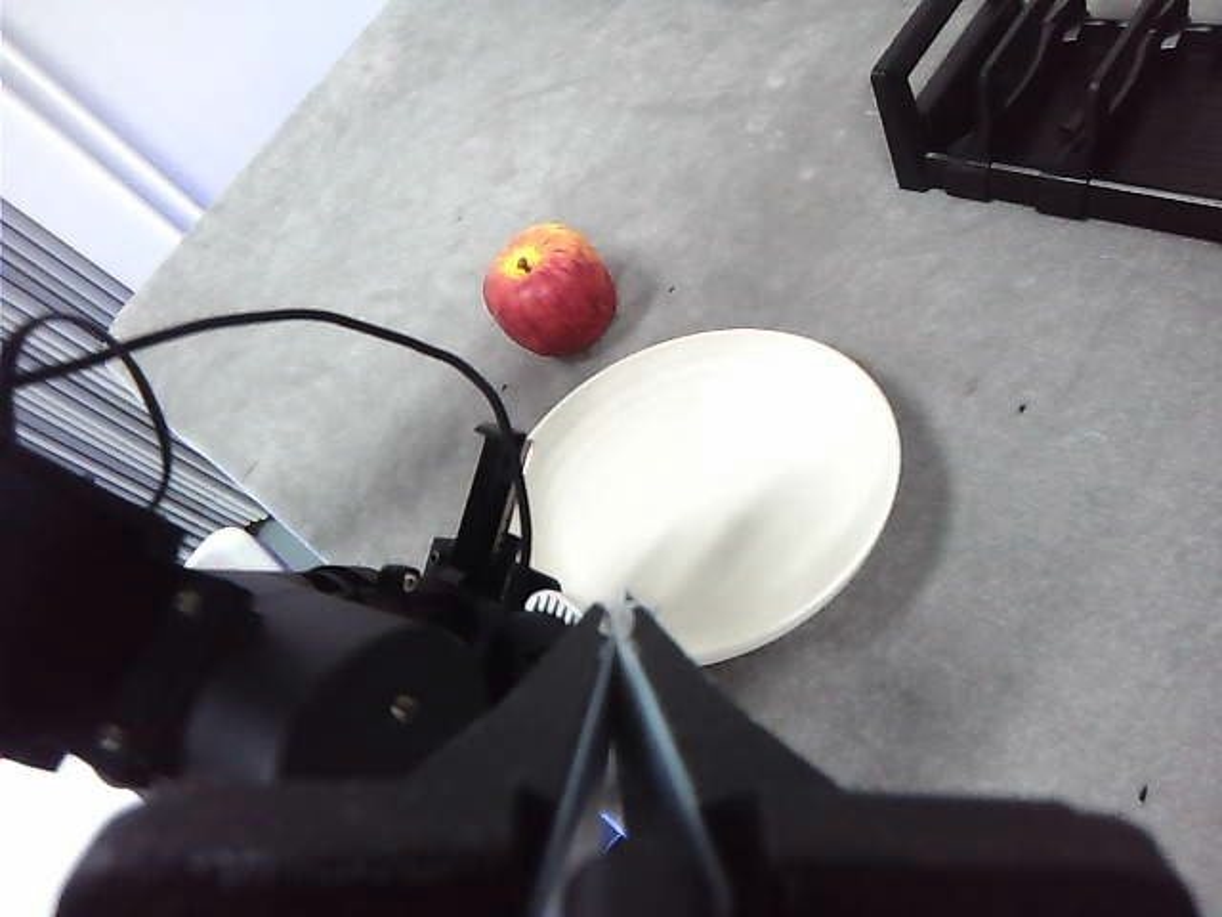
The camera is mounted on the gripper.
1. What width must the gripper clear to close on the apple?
~77 mm.
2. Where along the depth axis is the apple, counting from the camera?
~485 mm.
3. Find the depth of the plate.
~440 mm.
